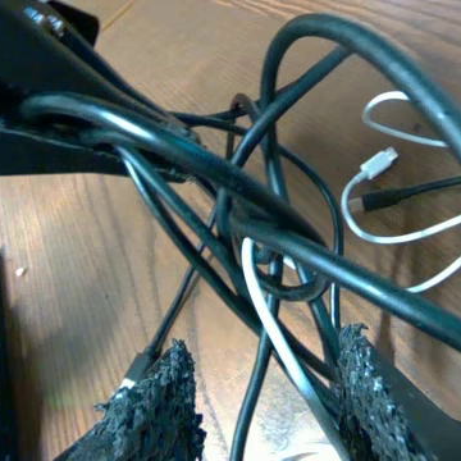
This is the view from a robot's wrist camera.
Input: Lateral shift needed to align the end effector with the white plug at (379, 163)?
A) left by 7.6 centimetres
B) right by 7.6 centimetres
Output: B) right by 7.6 centimetres
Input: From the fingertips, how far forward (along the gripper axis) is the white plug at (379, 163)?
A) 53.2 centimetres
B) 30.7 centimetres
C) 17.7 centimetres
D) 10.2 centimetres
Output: C) 17.7 centimetres
